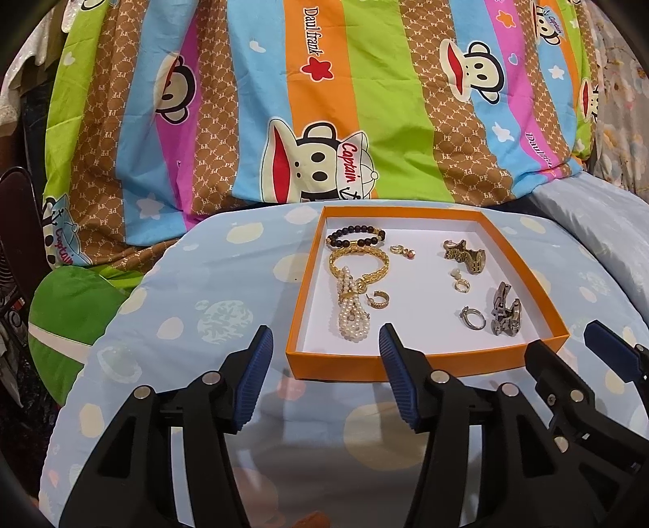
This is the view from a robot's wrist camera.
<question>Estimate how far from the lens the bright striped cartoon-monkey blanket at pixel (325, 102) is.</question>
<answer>Approximately 40.3 cm</answer>
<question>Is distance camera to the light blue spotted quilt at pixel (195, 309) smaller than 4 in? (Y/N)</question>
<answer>N</answer>
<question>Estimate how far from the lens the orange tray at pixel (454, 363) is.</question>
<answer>Approximately 12.7 cm</answer>
